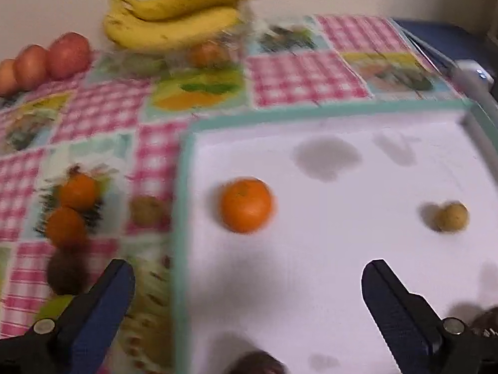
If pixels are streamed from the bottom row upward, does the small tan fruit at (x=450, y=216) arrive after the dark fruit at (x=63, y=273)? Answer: yes
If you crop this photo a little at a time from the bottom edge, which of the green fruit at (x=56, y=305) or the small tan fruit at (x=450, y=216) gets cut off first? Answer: the green fruit
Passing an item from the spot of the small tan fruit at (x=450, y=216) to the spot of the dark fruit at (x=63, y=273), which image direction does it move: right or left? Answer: left
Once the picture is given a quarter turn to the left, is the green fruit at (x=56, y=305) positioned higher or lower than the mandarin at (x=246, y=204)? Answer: lower
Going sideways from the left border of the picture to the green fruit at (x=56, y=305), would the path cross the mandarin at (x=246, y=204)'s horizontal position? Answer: no
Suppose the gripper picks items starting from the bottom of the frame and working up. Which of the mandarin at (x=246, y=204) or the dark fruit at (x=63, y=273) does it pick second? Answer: the mandarin
